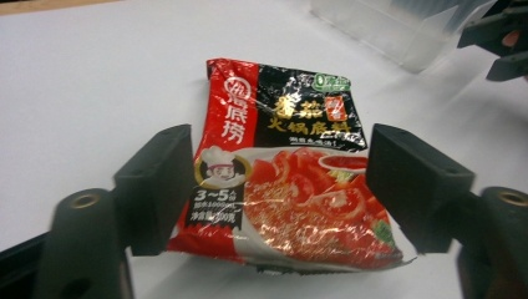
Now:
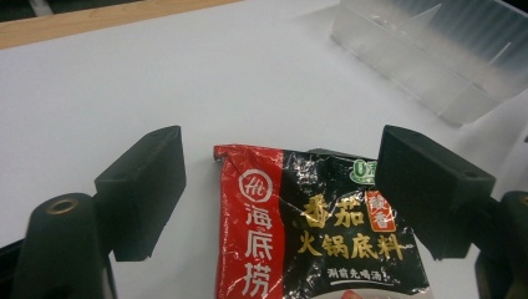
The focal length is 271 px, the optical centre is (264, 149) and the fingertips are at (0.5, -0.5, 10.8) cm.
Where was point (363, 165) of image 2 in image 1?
[322, 77]
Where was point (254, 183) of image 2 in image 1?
[237, 87]
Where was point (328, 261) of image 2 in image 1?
[291, 133]
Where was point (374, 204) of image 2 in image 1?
[331, 106]
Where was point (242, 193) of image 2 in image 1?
[227, 91]
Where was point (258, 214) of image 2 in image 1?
[238, 105]
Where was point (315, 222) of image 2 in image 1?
[284, 116]
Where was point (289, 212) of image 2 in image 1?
[263, 106]
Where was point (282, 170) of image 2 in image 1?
[258, 78]
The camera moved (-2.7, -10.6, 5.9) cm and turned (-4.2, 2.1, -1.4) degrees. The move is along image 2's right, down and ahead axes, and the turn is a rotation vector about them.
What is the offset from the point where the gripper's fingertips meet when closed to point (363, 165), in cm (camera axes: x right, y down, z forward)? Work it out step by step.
Match in image 1: (322, 77)
Lens distortion: small
Without the rotation = (322, 77) rotated by (4.2, -2.1, 1.4) degrees = (315, 57)
Disparity in y = 57 − 165 = -108 px
Pixels from centre = 57 − 149 = -92 px
Depth = (focal length × move down − pixels from centre × move ahead) ÷ disparity = (271 × (-10.6) − (-92) × 5.9) ÷ (-108) = (-2872.6 − (-542.8)) ÷ (-108) = -2329.8 ÷ (-108) = 21.6 cm
Right of the camera = (x − centre x) × depth ÷ focal length = (363 − 264) × 21.6 ÷ 271 = 7.9 cm
Down from the camera = (y − centre y) × depth ÷ focal length = (165 − 149) × 21.6 ÷ 271 = 1.3 cm
From the fingertips = (right, down, depth) − fingertips = (7.9, 1.3, 21.6) − (0.5, -0.5, 10.8) = (7.4, 1.8, 10.8) cm
Would the fingertips close on that exact spot? no
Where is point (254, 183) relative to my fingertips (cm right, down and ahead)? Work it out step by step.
Match in image 1: (237, 87)
Lens distortion: small
Without the rotation = (237, 87) rotated by (4.2, -2.1, 1.4) degrees = (228, 65)
Disparity in y = 65 − 183 = -118 px
Pixels from centre = 65 − 149 = -84 px
Depth = (focal length × move down − pixels from centre × move ahead) ÷ disparity = (271 × (-10.6) − (-84) × 5.9) ÷ (-118) = (-2872.6 − (-495.6)) ÷ (-118) = -2377 ÷ (-118) = 20.1 cm
Right of the camera = (x − centre x) × depth ÷ focal length = (254 − 264) × 20.1 ÷ 271 = -0.7 cm
Down from the camera = (y − centre y) × depth ÷ focal length = (183 − 149) × 20.1 ÷ 271 = 2.5 cm
From the fingertips = (right, down, depth) − fingertips = (-0.7, 2.5, 20.1) − (0.5, -0.5, 10.8) = (-1.2, 3.0, 9.3) cm
Would the fingertips close on that exact spot? no
